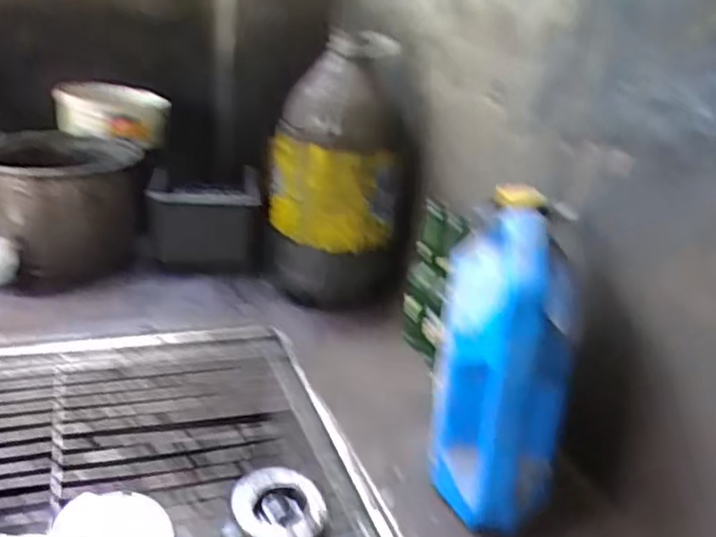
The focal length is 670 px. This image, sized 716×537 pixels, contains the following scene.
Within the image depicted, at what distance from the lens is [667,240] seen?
64.3 cm

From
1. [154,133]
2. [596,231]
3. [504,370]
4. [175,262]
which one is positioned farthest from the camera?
[154,133]

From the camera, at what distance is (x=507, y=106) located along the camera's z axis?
850 millimetres

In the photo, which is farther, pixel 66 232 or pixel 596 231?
pixel 66 232

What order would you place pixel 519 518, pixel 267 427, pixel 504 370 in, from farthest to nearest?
pixel 267 427 → pixel 519 518 → pixel 504 370

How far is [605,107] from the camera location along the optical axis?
0.713 meters

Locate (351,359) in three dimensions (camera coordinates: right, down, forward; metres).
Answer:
(-0.010, 0.132, 0.965)

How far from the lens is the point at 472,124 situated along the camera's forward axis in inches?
36.04

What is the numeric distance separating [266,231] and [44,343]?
388mm

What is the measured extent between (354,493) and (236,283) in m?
0.525

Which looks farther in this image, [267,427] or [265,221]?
[265,221]

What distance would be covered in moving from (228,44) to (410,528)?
1189 mm

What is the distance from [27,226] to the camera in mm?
1057

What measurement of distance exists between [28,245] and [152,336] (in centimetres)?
30.2

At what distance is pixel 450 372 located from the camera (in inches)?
26.46

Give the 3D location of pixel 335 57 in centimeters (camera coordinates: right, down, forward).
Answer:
(-3.4, -30.9, 97.4)

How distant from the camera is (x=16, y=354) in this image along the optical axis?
868mm

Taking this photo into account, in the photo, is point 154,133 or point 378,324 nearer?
point 378,324

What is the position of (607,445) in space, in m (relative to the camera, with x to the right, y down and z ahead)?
(0.247, 0.176, 0.666)

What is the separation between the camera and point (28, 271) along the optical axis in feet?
3.534

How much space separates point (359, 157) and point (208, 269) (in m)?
0.393

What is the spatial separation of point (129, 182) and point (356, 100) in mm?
415

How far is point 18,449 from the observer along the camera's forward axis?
70.7 centimetres
